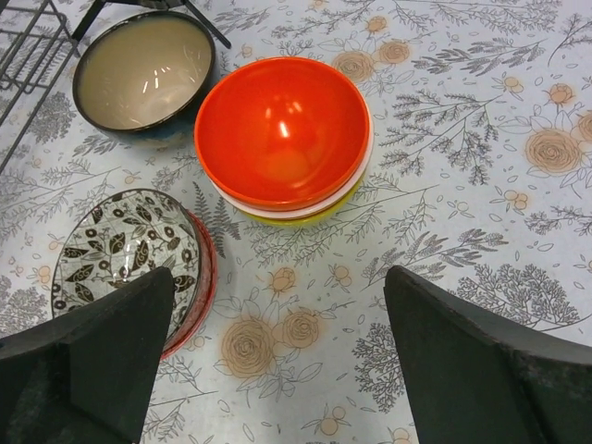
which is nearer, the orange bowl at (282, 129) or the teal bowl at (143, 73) The orange bowl.
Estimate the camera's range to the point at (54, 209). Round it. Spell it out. Thirty-six centimetres.
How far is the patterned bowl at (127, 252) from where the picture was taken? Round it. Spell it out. Thirty centimetres.
